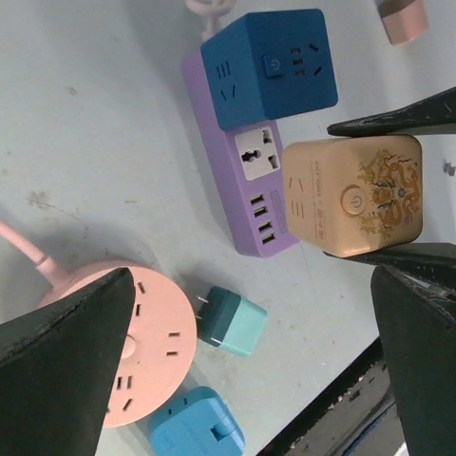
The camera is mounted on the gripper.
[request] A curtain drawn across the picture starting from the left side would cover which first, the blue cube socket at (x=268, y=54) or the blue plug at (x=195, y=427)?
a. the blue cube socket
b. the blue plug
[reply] b
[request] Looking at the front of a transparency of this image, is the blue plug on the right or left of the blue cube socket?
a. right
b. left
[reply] b
